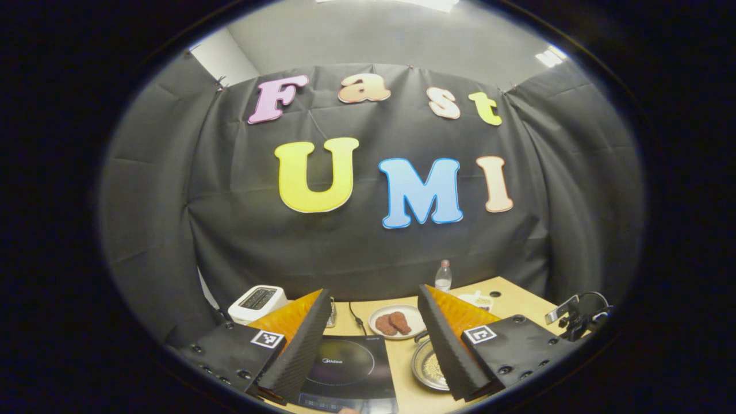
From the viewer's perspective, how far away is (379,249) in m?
0.720

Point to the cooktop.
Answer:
[344,368]

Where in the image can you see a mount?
(570,316)

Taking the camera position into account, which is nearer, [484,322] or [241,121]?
[484,322]

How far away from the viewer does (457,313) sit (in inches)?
3.45

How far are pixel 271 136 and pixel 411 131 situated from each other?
63.2cm

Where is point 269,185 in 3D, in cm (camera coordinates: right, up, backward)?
(-40.0, 11.5, -66.6)

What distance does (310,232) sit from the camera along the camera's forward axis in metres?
0.690

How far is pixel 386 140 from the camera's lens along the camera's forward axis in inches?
28.74

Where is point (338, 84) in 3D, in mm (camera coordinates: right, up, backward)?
(-154, 756, -744)

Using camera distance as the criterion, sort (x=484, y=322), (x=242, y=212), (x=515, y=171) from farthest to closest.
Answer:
(x=515, y=171) → (x=242, y=212) → (x=484, y=322)

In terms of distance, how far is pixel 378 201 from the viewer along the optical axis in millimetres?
711

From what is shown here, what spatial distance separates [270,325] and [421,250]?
724 mm

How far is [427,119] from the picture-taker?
75.0cm

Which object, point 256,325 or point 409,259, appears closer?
point 256,325

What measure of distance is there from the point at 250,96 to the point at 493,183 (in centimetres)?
140.7

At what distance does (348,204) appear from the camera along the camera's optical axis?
700mm

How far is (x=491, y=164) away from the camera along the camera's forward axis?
2.427ft

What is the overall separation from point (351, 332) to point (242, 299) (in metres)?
0.386

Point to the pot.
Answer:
(418, 361)
